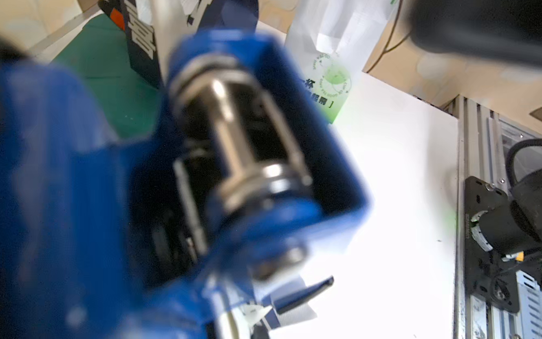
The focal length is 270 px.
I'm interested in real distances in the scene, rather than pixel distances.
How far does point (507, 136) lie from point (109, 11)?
29.39 inches

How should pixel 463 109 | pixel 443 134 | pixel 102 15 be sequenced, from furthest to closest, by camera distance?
1. pixel 463 109
2. pixel 443 134
3. pixel 102 15

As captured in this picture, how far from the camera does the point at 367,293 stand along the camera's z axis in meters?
0.351

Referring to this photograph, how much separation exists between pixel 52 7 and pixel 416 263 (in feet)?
2.224

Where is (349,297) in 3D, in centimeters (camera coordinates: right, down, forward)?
(9.6, 15.0, 34.2)

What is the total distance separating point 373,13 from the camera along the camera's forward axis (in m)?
0.373

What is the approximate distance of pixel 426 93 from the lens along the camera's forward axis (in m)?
0.661

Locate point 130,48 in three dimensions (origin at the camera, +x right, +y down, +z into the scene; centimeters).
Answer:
(-17.4, -13.8, 32.8)

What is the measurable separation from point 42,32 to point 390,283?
0.645 m

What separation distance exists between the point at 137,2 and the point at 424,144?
1.631 ft

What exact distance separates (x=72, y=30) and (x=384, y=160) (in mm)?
570

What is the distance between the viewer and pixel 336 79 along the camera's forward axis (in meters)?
0.429

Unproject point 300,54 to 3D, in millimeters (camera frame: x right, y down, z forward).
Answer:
(40, -157, 419)

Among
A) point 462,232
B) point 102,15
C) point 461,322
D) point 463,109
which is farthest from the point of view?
point 463,109

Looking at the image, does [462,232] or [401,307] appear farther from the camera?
[462,232]

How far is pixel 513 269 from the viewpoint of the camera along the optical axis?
0.401 m

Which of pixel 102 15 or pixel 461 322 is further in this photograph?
pixel 102 15

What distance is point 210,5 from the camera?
0.249 m

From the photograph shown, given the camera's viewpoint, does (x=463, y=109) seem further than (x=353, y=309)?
Yes

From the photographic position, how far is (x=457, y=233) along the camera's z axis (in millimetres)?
440

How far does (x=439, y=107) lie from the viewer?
26.39 inches

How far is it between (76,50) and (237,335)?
1.384ft

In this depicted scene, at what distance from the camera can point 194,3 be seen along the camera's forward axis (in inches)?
9.80
